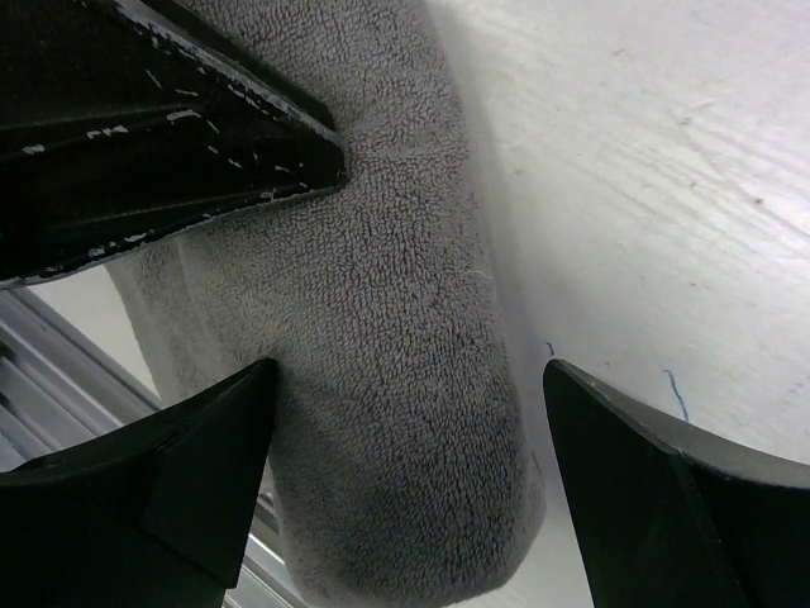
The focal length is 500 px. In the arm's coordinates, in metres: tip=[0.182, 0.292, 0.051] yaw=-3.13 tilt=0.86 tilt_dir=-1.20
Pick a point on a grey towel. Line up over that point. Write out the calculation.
Grey towel: at (406, 480)
Spot straight below the gripper: (410, 371)
Error right in the picture ≈ 0.008 m
Error up in the picture ≈ -0.025 m
Picture right, in the arm's axes = (cos(yaw), sin(yaw)) = (cos(-3.13), sin(-3.13)) = (-1.000, -0.012)
Picture up, in the arm's axes = (-sin(yaw), cos(yaw)) = (0.012, -1.000)
Move = error right · picture right + error up · picture up = 0.008 · (-1.000, -0.012) + (-0.025) · (0.012, -1.000) = (-0.008, 0.025) m
New position = tip + move = (0.182, 0.292) + (-0.008, 0.025) = (0.174, 0.317) m
Distance to move = √((-0.008)² + 0.025²) = 0.026 m
Lined up before moving (within 0.02 m)? 0.026 ≥ 0.02, so no
